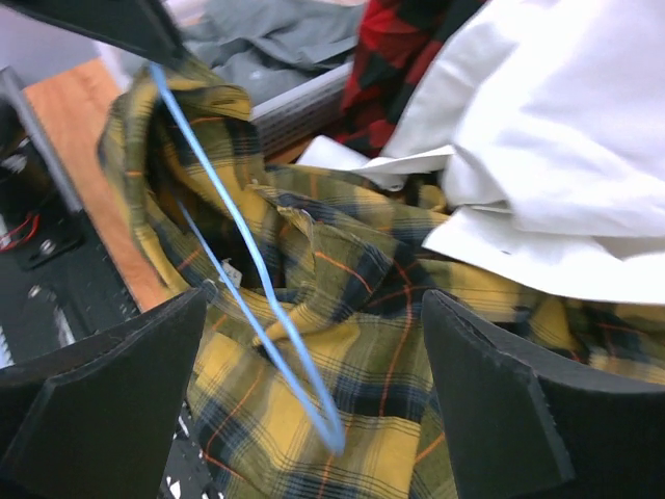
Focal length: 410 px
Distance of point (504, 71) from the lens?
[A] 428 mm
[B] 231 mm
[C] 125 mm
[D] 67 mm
B
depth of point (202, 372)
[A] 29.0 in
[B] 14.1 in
B
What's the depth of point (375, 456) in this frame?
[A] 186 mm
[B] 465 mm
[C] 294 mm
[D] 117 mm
C
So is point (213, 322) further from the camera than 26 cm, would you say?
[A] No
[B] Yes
B
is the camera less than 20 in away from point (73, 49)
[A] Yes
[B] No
B
